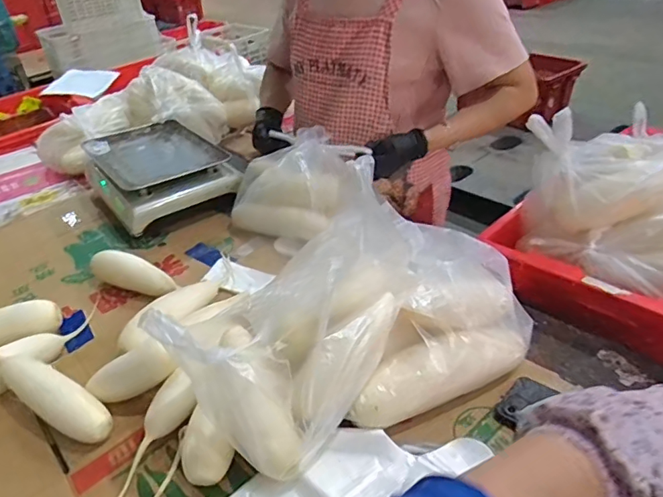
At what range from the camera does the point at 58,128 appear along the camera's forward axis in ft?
3.993

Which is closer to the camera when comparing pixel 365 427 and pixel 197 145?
pixel 365 427

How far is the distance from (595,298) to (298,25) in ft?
2.311

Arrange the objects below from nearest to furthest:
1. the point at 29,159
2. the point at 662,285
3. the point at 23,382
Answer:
1. the point at 23,382
2. the point at 662,285
3. the point at 29,159

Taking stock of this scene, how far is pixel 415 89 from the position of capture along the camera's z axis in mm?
939

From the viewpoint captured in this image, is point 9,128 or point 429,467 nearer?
point 429,467

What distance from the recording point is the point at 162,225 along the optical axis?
1.026 metres

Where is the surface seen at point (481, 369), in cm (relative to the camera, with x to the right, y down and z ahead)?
(17.6, 14.4, 60.9)

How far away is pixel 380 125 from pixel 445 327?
1.484 ft

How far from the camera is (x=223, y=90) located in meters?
1.409

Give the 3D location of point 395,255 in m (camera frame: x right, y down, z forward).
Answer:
(0.068, 0.008, 0.549)

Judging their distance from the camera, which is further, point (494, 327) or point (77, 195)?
point (77, 195)

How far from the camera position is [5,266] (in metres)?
0.951

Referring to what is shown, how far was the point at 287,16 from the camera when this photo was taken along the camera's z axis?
1030 millimetres

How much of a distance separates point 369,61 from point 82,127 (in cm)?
77.0

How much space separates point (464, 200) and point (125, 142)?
1880mm

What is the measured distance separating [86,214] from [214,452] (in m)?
0.750

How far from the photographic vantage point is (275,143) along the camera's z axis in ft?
3.353

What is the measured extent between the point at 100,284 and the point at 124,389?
0.987 feet

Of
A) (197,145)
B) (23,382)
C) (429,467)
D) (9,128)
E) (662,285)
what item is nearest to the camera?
(429,467)

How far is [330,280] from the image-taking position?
0.543 meters

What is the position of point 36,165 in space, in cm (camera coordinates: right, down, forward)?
(-79.1, -22.2, 129.1)

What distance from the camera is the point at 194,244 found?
3.239 ft
